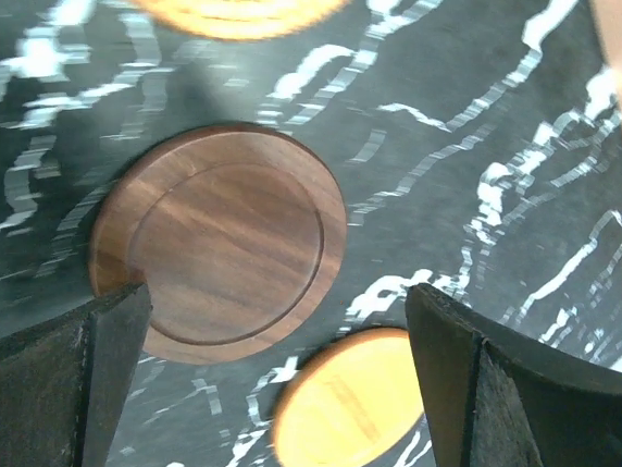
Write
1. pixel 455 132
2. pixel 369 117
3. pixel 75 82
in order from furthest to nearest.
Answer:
pixel 455 132
pixel 369 117
pixel 75 82

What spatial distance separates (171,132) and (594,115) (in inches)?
7.71

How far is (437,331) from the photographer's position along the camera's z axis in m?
0.118

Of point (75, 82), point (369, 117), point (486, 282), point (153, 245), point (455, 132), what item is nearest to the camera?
point (75, 82)

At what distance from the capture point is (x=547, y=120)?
0.211 metres

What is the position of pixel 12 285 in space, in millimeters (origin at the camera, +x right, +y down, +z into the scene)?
(-90, 16, 138)

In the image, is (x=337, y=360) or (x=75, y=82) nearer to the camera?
(x=75, y=82)

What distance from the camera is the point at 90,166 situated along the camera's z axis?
134mm

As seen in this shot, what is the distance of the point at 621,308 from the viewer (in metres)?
0.325

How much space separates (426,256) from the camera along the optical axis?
0.703ft

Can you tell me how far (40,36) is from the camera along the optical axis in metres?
0.115

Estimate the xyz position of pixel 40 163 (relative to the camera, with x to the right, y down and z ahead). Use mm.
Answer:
(-75, -19, 127)

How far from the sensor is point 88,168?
133 mm

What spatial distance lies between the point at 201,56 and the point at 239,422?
0.503 ft

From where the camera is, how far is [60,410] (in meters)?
0.093

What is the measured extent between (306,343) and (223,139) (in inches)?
3.96

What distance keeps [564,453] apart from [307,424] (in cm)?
16.8

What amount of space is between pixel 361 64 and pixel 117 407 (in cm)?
12.9

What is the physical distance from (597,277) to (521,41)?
175 mm

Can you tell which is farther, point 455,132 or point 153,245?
point 455,132

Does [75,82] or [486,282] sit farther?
[486,282]

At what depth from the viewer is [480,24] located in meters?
0.173

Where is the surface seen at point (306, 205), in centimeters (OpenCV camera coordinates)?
(-0.2, -1.0, 16.6)
